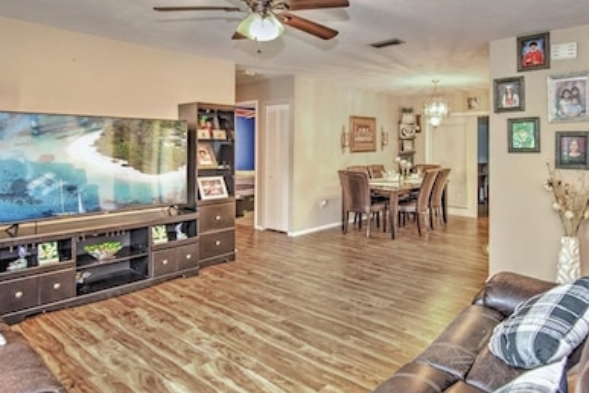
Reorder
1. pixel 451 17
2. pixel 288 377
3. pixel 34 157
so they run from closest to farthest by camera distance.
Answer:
1. pixel 288 377
2. pixel 451 17
3. pixel 34 157

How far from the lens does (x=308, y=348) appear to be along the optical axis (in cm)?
283

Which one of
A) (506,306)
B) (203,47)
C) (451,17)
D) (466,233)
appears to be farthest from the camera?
(466,233)

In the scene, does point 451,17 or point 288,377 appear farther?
point 451,17

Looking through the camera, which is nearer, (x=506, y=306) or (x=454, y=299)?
(x=506, y=306)

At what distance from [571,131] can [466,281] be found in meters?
1.72

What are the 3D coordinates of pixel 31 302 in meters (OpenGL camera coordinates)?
(-2.02, -0.81, -3.60)

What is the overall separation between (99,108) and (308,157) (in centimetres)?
315

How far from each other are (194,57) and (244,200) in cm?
386

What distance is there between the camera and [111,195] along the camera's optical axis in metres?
4.13

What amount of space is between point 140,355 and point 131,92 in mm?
2688

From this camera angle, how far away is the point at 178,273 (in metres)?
4.41

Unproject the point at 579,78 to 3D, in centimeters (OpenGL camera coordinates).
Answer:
(248, 103, -322)

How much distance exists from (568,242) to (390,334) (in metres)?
1.66

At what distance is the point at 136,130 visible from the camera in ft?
13.8

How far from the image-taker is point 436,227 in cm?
659

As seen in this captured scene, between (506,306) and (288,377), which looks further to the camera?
(288,377)

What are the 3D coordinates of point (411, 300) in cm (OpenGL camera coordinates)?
(105, -91, -356)

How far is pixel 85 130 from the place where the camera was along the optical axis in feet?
12.8

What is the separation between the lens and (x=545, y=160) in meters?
3.50

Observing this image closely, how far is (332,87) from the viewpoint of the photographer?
22.2 ft

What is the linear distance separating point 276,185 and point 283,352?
410 cm

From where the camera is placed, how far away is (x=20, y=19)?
11.9 ft
